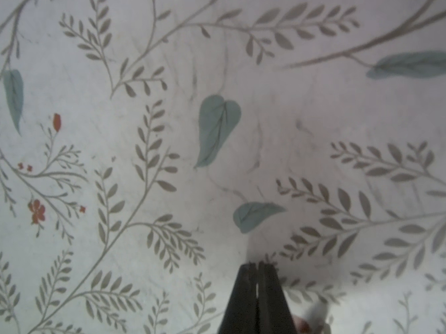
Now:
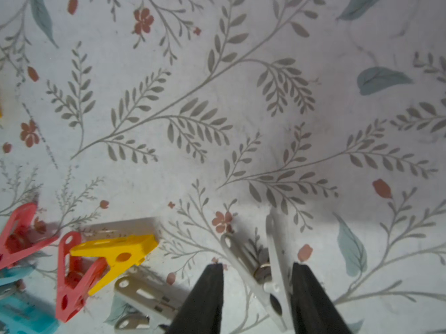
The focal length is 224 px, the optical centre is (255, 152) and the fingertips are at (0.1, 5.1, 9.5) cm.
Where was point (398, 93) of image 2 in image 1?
[276, 223]
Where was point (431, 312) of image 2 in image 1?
out of view
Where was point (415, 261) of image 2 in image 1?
out of view
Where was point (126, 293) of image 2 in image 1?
out of view
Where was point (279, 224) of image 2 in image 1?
out of view
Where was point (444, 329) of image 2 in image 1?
out of view
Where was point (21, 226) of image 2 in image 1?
out of view
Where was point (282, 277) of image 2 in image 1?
out of view
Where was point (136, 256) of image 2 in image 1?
out of view
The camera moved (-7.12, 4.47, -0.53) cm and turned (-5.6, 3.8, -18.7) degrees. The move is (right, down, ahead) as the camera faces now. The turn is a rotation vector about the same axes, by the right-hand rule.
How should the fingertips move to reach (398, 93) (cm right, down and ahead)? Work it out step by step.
Match in image 1: (276, 223)
Lens distortion: small
Corrected for the turn = (276, 223) rotated by (5.6, -3.8, 18.7) degrees = (241, 200)
Disparity in x = 241 − 398 = -157 px
Pixels from centre = 241 − 255 = -14 px
Depth = (focal length × move right − pixels from centre × move ahead) ÷ disparity = (224 × (-7.12) − (-14) × (-0.53)) ÷ (-157) = (-1594.88 − 7.42) ÷ (-157) = -1602.3 ÷ (-157) = 10.2 cm
Right of the camera ≈ 6.5 cm
Down from the camera ≈ -2.5 cm
From the fingertips = (right, down, depth) − fingertips = (6.5, -2.5, 10.2) − (0.1, 5.1, 9.5) = (6.4, -7.6, 0.7) cm
Is that point where the fingertips would close? no
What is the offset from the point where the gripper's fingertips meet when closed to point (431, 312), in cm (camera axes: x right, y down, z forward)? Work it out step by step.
Match in image 1: out of view, so can't triangulate
Estimated depth ≈ 11.1 cm
Right of the camera ≈ 8.7 cm
Down from the camera ≈ 7.5 cm
From the fingertips = (right, down, depth) − fingertips = (8.7, 7.5, 11.1) − (0.1, 5.1, 9.5) = (8.6, 2.4, 1.6) cm
Is that point where the fingertips would close? no
